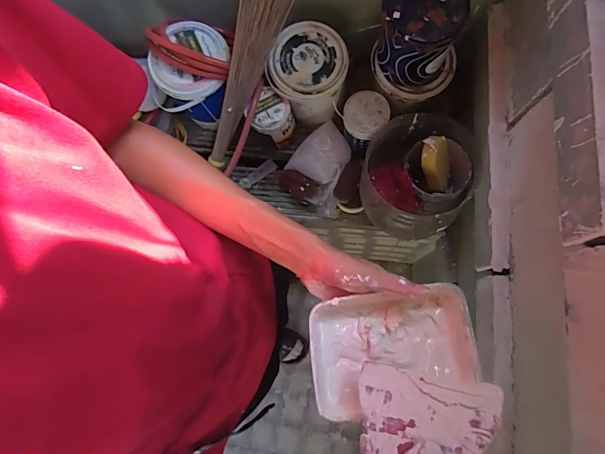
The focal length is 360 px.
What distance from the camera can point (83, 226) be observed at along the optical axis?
0.775 feet

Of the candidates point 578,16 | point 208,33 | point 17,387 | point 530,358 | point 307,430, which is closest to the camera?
point 17,387

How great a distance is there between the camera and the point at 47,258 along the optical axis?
0.688 ft

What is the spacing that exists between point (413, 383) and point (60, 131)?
12.83 inches

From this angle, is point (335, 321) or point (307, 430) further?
point (307, 430)

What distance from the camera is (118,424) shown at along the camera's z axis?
26.9 centimetres

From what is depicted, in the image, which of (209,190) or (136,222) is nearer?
(136,222)

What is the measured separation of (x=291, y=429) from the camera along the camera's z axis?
4.344 feet

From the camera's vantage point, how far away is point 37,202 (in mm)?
207

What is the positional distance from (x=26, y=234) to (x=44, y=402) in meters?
0.094

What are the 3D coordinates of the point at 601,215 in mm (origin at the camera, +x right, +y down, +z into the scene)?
(322, -12, 359)

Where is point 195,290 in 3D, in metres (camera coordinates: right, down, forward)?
(-0.098, 0.059, 0.351)

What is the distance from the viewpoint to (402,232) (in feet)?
2.578

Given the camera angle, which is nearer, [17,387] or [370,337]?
[17,387]

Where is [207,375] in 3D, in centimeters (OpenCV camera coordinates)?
(-9.4, 14.8, 37.5)

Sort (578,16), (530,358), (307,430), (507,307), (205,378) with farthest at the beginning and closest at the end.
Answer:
(307,430), (507,307), (530,358), (578,16), (205,378)

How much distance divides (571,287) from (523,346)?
0.663ft

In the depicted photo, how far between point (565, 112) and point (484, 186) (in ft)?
0.793

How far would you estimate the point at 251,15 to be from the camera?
2.370 feet

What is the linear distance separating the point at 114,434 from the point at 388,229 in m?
0.643

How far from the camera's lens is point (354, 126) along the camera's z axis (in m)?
0.827

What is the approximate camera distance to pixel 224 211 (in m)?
0.397

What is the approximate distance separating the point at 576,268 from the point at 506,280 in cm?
23.1
